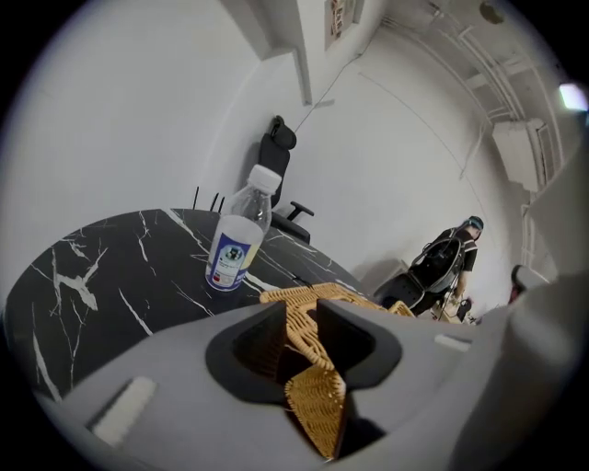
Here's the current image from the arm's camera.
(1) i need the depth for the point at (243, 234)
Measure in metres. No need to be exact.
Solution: around 0.14 metres
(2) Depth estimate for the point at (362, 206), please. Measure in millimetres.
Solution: around 1319 millimetres
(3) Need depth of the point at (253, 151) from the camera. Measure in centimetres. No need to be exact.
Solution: around 78 centimetres
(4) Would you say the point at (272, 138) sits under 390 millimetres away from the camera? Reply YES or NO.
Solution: NO
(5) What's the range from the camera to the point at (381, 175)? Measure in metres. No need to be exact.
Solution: around 1.17 metres
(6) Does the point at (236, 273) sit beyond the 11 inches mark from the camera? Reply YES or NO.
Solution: NO
